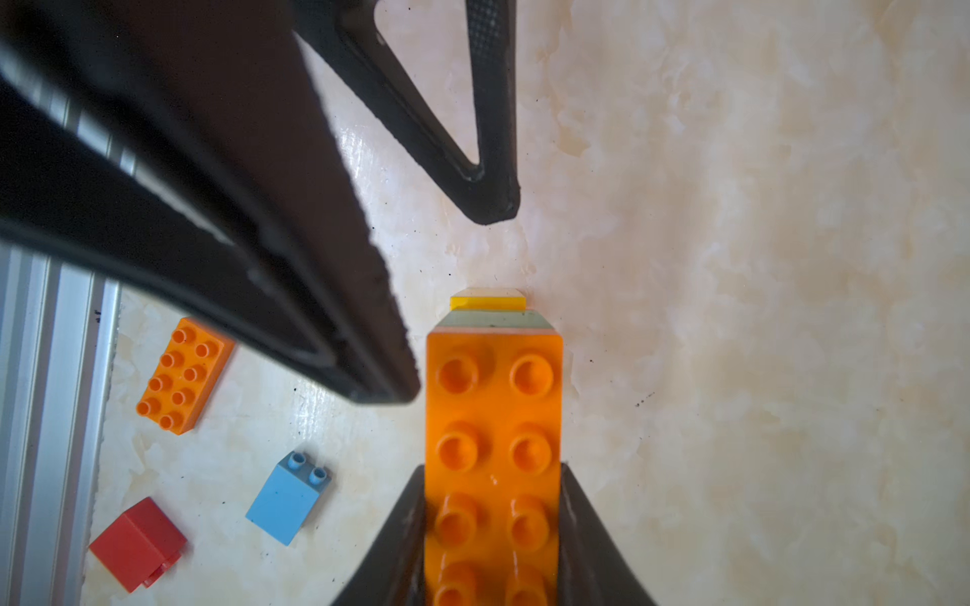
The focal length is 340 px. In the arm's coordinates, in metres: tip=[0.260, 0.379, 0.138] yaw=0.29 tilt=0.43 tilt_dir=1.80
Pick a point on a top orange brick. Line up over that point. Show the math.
Top orange brick: pixel (197, 352)
Where the gripper would land: (489, 485)
Error right in the image ≈ -0.177 m
Error up in the image ≈ 0.011 m
Image right, in the arm's axes = (cos(yaw), sin(yaw)) = (cos(0.29), sin(0.29)) = (0.958, 0.286)
Image up, in the arm's axes = (-sin(yaw), cos(yaw)) = (-0.286, 0.958)
Move = error right · image right + error up · image up = -0.177 · (0.958, 0.286) + 0.011 · (-0.286, 0.958) = (-0.173, -0.040) m
New position = tip + move = (0.260, 0.379) + (-0.173, -0.040) = (0.087, 0.339) m
Distance to move = √((-0.173)² + (-0.040)²) = 0.178 m
Lined up already (within 0.02 m)? 0.178 ≥ 0.02, so no
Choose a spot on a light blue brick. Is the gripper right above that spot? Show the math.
Light blue brick: pixel (294, 487)
Where the gripper would land: (489, 485)
Error right in the image ≈ -0.117 m
Error up in the image ≈ -0.065 m
Image right, in the arm's axes = (cos(yaw), sin(yaw)) = (cos(0.29), sin(0.29)) = (0.958, 0.286)
Image up, in the arm's axes = (-sin(yaw), cos(yaw)) = (-0.286, 0.958)
Move = error right · image right + error up · image up = -0.117 · (0.958, 0.286) + (-0.065) · (-0.286, 0.958) = (-0.093, -0.096) m
New position = tip + move = (0.260, 0.379) + (-0.093, -0.096) = (0.167, 0.283) m
Distance to move = √((-0.093)² + (-0.096)²) = 0.134 m
Lined up (within 0.02 m)? 0.134 ≥ 0.02, so no
